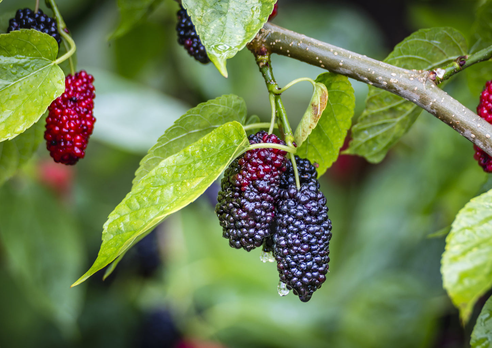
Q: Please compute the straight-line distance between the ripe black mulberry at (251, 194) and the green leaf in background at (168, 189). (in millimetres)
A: 18 millimetres
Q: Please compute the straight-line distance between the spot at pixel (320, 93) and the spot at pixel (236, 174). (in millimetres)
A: 25 millimetres
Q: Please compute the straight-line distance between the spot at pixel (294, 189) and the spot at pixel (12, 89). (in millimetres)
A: 64 millimetres
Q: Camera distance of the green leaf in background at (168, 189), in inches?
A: 4.9 inches
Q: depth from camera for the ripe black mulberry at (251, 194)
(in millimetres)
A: 132 millimetres
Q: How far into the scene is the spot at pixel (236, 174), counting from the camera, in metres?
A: 0.135 metres
